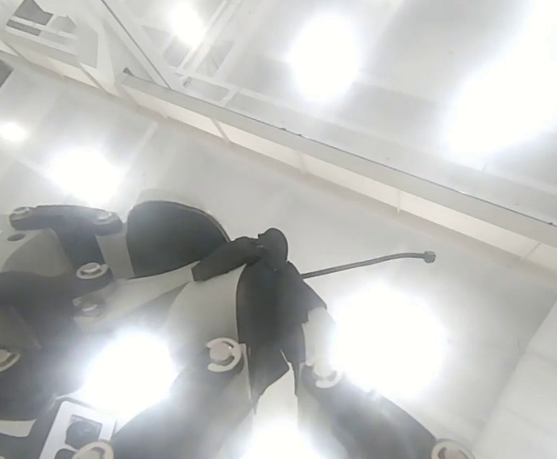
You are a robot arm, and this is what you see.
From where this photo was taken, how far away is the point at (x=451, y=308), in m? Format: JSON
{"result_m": 4.092}

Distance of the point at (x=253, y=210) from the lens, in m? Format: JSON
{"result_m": 4.607}

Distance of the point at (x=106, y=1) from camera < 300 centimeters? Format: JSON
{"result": false}

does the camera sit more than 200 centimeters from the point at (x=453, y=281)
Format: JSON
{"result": true}

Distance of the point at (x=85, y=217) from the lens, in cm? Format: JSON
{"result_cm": 12.6}

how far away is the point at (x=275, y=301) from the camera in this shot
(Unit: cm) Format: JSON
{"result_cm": 11.5}

